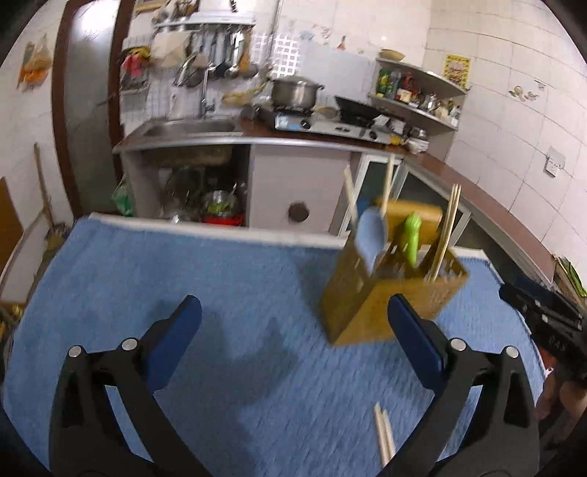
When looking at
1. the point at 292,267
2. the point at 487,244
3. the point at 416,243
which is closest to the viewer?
the point at 416,243

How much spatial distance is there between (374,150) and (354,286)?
3.593 feet

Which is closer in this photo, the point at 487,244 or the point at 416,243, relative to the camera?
the point at 416,243

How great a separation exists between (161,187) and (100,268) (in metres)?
1.333

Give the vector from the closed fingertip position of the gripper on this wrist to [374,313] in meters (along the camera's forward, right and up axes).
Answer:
(0.084, 0.084, -0.048)

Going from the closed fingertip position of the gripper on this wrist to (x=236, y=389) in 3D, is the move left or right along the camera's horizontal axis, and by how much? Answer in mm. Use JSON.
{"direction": "left", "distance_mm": 61}

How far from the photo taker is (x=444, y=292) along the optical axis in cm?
21.8

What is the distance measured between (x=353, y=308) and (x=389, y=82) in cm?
178.7

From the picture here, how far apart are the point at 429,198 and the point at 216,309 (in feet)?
4.049

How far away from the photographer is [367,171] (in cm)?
120.3

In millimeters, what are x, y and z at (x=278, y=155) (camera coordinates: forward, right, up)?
(1015, -70, 369)

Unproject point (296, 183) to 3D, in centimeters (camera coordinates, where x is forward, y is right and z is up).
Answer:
(116.9, 1.7, 26.6)

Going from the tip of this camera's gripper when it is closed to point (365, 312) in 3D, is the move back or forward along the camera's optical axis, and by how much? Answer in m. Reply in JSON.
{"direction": "forward", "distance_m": 0.079}

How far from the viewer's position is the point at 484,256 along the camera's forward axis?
0.487 meters

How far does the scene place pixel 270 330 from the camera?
10.45 inches

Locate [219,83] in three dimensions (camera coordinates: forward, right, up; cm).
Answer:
(108.5, -44.0, 89.9)

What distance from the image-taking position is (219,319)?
26.2 cm

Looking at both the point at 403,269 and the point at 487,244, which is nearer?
the point at 403,269

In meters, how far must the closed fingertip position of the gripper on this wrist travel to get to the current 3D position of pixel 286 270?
0.220

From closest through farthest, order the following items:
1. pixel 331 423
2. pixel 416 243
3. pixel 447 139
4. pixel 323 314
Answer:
pixel 331 423 → pixel 416 243 → pixel 323 314 → pixel 447 139

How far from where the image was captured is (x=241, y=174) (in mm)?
1103

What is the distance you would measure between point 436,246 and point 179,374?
14.22 inches

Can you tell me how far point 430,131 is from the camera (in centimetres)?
149.3

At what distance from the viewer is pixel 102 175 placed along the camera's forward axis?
117.9 cm

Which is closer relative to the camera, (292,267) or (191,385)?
(191,385)

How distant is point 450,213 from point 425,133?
1702 mm

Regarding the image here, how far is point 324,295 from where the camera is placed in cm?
29.8
